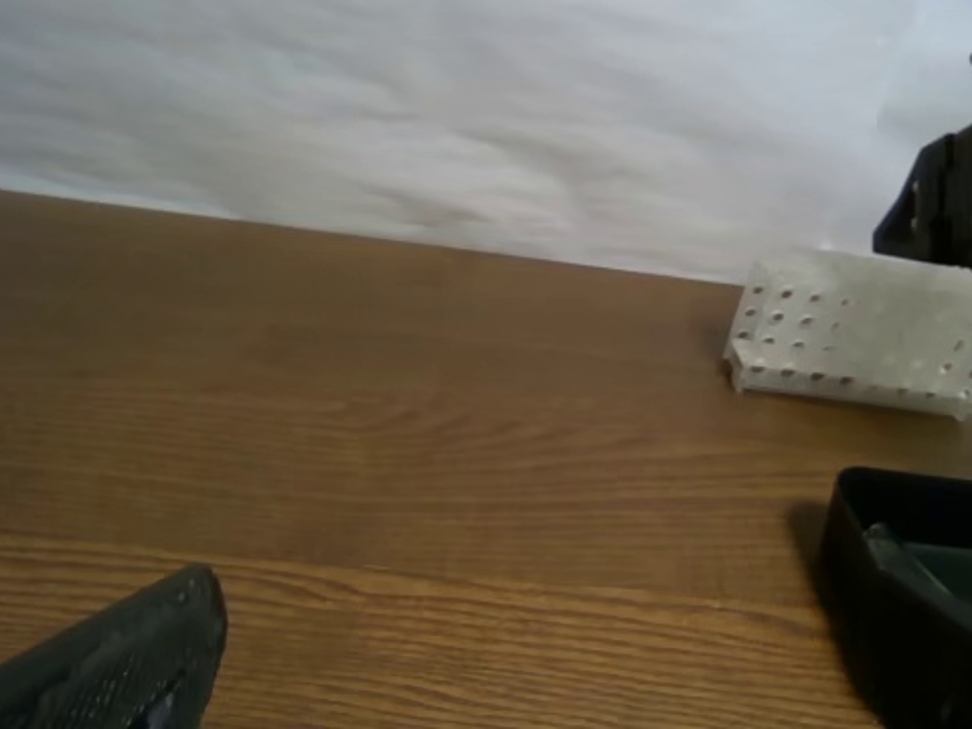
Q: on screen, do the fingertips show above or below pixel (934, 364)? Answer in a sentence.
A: The fingertips appear below pixel (934, 364) in the image.
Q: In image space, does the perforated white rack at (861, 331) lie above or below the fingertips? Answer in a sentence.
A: In the image, the perforated white rack at (861, 331) is above the fingertips.
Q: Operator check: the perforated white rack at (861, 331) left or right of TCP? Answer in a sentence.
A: Horizontally, the perforated white rack at (861, 331) is offset from the gripper to the right.
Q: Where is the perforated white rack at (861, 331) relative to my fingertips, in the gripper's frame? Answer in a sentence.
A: It's 8.1 inches to the right, 4.4 inches down and 14.6 inches forward in the gripper's frame.
